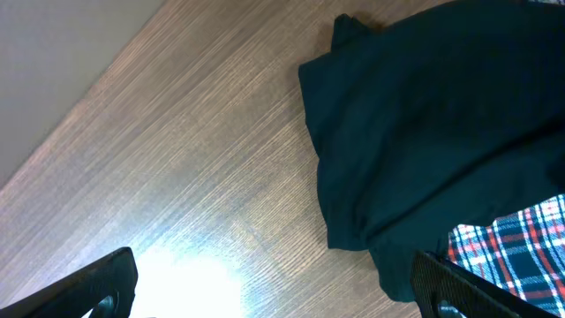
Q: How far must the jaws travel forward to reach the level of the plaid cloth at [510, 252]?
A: 5.0 in
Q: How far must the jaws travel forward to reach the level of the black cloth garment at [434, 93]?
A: 6.8 in
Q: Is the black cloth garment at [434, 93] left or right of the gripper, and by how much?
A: 5.2 in to the right
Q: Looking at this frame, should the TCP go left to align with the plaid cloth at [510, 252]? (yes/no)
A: No
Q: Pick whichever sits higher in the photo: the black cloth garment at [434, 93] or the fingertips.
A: The black cloth garment at [434, 93]
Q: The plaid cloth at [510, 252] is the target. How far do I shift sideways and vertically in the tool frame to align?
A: 8.2 in to the right, 4.4 in down
